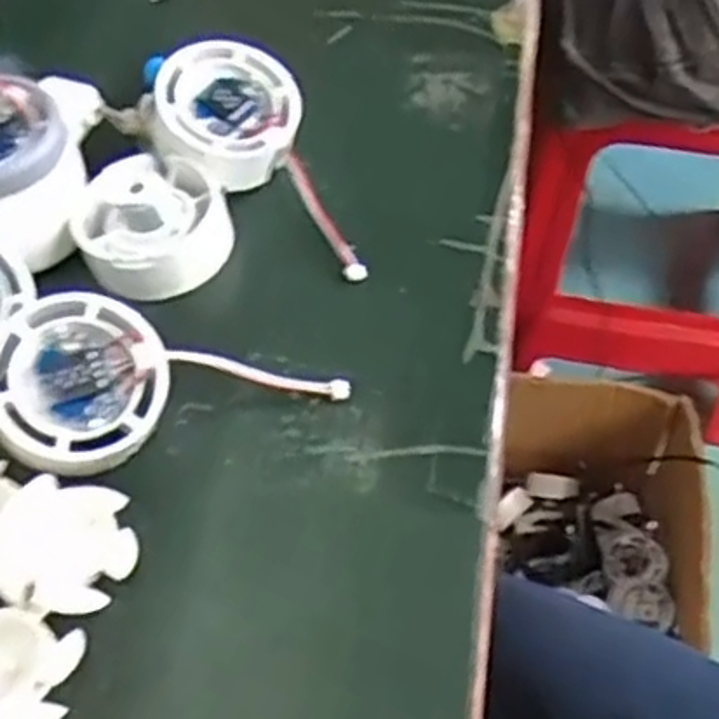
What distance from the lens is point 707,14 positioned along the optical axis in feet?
2.534

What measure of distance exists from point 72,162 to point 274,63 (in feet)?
0.288

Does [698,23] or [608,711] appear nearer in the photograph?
[608,711]

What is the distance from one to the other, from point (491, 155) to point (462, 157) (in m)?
0.013

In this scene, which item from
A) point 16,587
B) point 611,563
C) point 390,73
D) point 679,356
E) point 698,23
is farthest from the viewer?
point 679,356

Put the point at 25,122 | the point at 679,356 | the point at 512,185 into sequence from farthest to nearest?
the point at 679,356, the point at 512,185, the point at 25,122

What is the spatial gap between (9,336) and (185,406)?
0.062 meters

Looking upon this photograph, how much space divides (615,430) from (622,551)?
112 mm

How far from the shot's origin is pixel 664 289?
1.376 metres

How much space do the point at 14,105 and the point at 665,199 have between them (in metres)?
1.217

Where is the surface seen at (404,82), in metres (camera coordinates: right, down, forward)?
(0.020, -0.121, 0.449)

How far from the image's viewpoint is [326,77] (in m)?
0.467

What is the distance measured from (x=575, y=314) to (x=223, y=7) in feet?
2.207

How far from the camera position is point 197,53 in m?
0.401

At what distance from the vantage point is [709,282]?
4.574 ft

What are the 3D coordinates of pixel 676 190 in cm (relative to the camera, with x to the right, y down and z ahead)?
(44.5, -23.7, 142.8)

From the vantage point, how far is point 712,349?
1.083 metres

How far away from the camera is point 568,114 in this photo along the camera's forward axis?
874 millimetres

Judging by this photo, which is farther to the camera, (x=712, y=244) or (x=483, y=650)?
(x=712, y=244)

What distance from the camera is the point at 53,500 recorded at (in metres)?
0.309

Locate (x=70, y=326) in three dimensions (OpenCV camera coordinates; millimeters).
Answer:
(-92, -11, 327)

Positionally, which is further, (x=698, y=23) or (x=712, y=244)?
(x=712, y=244)

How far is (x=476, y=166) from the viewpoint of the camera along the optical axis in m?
0.417
